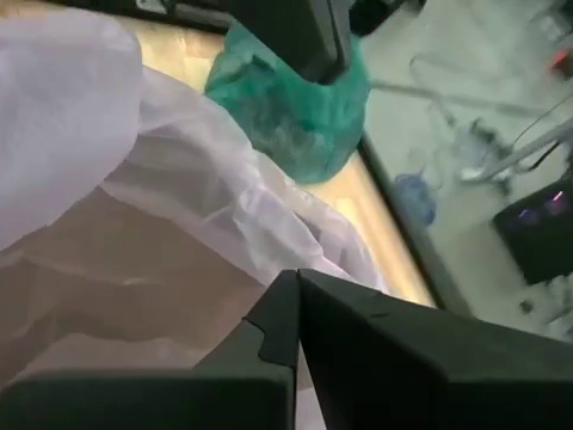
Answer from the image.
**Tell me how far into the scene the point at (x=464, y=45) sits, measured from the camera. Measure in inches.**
roughly 150.1 inches

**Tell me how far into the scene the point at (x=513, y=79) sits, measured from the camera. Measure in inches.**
roughly 161.6 inches

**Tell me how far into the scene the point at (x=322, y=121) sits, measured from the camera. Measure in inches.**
roughly 20.0 inches

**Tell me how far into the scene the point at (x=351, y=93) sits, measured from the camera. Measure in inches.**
roughly 20.1 inches

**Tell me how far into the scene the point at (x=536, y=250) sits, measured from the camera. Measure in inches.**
roughly 92.0 inches

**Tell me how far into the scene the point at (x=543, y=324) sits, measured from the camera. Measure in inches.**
roughly 89.5 inches

